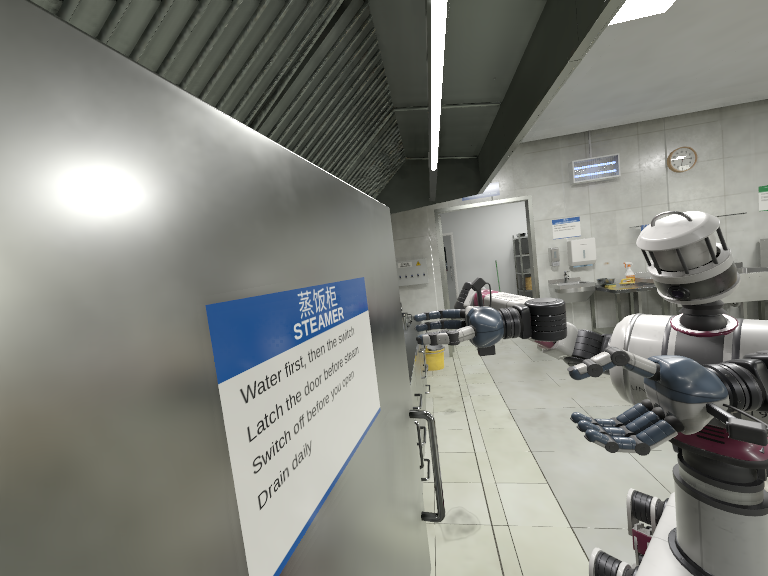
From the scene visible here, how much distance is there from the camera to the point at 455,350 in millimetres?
4562

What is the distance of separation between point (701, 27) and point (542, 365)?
3197 mm

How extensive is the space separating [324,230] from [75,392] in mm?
238

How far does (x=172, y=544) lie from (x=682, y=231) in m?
0.819

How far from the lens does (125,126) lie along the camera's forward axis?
0.141m

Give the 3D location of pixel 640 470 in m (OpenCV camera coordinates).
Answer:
(1.565, 1.114, 1.780)

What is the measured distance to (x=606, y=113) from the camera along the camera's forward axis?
3311 millimetres

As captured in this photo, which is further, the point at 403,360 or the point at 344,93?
the point at 344,93

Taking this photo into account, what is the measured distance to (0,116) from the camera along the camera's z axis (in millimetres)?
103

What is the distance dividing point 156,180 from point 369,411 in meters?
0.342

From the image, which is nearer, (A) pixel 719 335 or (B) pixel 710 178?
(A) pixel 719 335

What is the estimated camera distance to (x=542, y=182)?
12.768 feet

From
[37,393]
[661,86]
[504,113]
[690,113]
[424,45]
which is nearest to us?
[37,393]

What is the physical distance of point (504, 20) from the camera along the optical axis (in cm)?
139.2

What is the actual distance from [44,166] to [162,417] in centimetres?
11.8

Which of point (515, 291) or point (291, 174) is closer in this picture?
point (291, 174)

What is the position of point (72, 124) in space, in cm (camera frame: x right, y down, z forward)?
(-13.0, -6.8, 12.2)

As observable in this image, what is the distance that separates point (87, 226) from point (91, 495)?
11.0 centimetres

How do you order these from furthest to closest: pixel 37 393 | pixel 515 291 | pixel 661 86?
pixel 515 291
pixel 661 86
pixel 37 393

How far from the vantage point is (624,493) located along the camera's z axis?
1632 millimetres

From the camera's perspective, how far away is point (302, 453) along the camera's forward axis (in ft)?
0.810

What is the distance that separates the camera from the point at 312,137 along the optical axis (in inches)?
65.19

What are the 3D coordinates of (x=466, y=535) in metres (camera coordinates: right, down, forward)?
(0.423, 1.270, 1.496)
